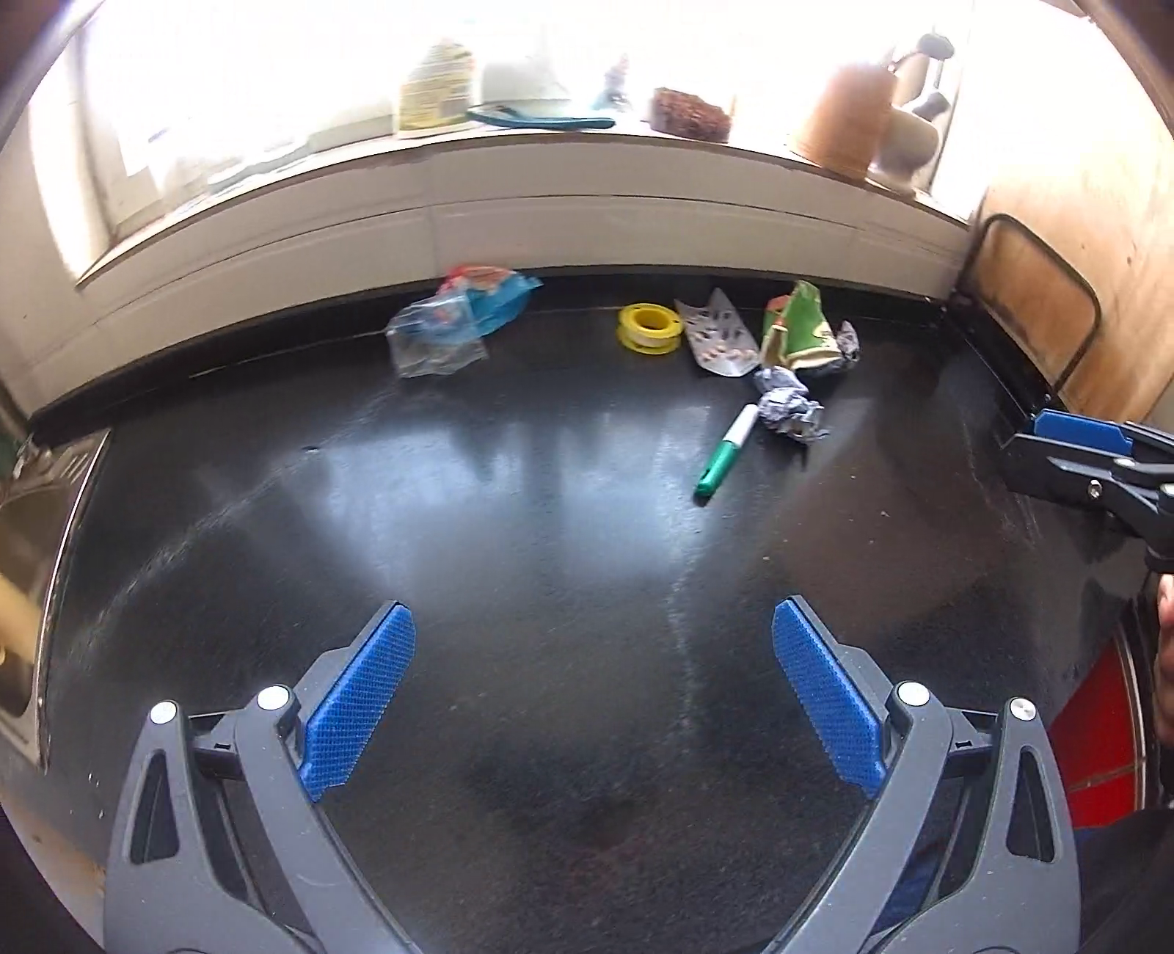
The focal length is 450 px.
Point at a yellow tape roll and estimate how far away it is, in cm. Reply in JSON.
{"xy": [647, 326], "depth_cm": 40.1}
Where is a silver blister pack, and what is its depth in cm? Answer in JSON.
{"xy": [718, 337], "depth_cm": 40.6}
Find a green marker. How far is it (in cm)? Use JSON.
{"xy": [726, 459], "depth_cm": 30.0}
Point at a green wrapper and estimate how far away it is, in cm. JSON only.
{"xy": [800, 334], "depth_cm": 35.7}
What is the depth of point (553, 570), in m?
0.257
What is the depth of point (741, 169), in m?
0.331
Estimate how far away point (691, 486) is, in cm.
30.0
